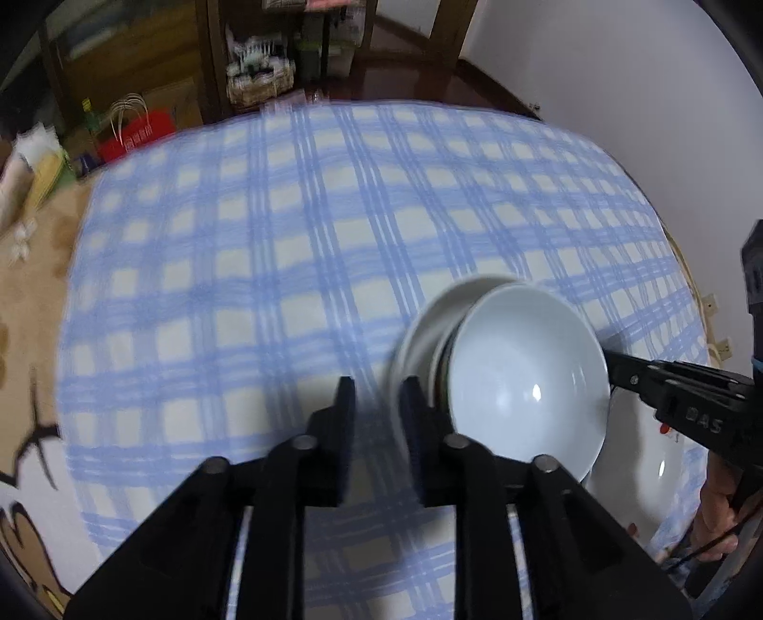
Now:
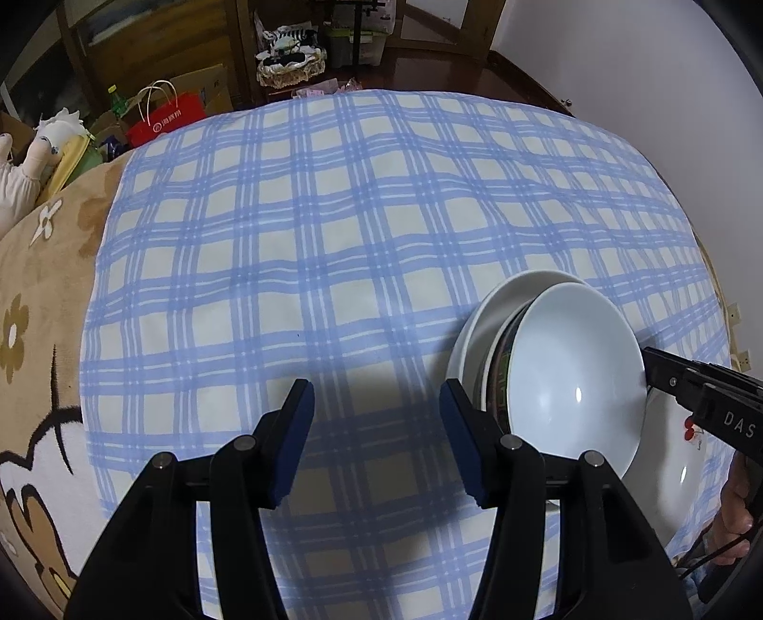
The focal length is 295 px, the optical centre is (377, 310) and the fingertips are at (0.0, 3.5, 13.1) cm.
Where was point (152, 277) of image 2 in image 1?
[120, 297]
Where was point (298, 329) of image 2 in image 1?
[251, 342]
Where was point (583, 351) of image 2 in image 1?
[540, 350]
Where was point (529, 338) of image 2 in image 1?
[477, 340]
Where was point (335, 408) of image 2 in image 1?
[287, 418]
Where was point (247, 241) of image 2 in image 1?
[206, 259]
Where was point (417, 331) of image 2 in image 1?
[365, 340]
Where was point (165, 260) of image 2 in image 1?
[131, 280]
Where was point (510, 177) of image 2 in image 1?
[463, 184]
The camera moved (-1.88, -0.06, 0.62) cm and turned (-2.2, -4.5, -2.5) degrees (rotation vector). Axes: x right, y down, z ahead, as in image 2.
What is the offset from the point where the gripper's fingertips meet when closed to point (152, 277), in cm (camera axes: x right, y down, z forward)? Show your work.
Match in image 1: (120, 297)
Lens distortion: too large to triangulate
Depth: about 17.7 cm
Right of the camera: about -17.3 cm
Down from the camera: about -2.5 cm
Offset = (right, down, depth) - fingertips = (-17.3, -2.5, 17.7) - (0.0, 3.5, 13.1) = (-17.3, -6.0, 4.6) cm
Between the fingers? no
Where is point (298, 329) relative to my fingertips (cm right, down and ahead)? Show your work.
Match in image 1: (251, 342)
Lens distortion: too large to triangulate
Depth: about 18.2 cm
Right of the camera: about -5.1 cm
Down from the camera: about 1.2 cm
Offset = (right, down, depth) - fingertips = (-5.1, 1.2, 18.2) - (0.0, 3.5, 13.1) = (-5.1, -2.3, 5.1) cm
Between the fingers? no
